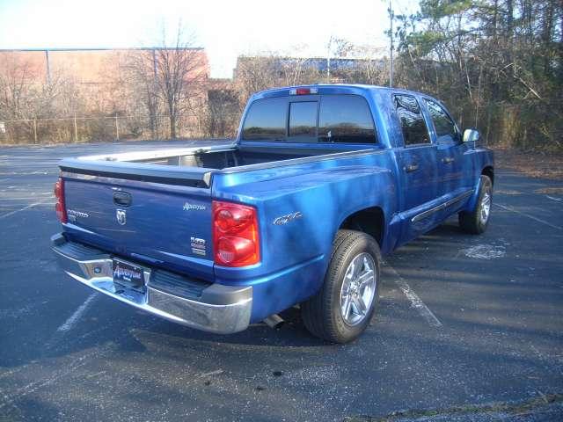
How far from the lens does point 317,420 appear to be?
265 cm

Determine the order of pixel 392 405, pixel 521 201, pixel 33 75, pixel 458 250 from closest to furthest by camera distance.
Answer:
pixel 392 405 → pixel 458 250 → pixel 521 201 → pixel 33 75

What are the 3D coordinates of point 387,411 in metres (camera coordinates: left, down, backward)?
(-0.63, 1.18, -2.71)

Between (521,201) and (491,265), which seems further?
(521,201)

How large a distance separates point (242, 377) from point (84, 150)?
25.6 meters

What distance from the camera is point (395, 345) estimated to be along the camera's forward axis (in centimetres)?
350

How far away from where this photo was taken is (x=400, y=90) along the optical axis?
4750 millimetres

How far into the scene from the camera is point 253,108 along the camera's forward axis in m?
5.21

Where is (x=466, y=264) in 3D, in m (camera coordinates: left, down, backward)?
(-2.13, 0.61, -5.27)

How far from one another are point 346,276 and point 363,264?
318 mm

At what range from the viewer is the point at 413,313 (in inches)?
159

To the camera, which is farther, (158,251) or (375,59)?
(375,59)

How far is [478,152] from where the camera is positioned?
6102mm

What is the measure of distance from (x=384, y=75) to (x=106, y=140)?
68.1 feet

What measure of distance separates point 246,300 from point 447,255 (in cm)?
372

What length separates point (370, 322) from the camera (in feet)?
12.8

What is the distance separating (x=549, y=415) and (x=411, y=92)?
131 inches

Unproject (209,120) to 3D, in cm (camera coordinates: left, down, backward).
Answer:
(522, -663, -3341)

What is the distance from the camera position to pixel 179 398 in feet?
9.48

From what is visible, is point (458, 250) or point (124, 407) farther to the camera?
point (458, 250)

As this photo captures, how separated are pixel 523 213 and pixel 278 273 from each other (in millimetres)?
6551

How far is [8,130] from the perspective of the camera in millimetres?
33438

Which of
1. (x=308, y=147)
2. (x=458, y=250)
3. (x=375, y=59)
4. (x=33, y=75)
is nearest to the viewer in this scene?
(x=308, y=147)
